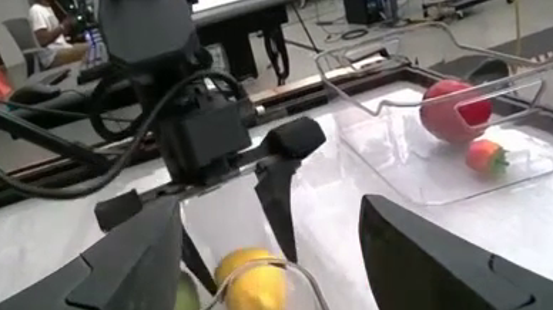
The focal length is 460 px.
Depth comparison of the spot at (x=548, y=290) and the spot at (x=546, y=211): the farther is the spot at (x=546, y=211).
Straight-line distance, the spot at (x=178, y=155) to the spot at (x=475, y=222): 244 mm.
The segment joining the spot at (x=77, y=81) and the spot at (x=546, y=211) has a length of 930 mm.
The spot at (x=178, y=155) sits 312 mm from the camera.
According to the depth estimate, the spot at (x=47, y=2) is 3301 mm from the camera.
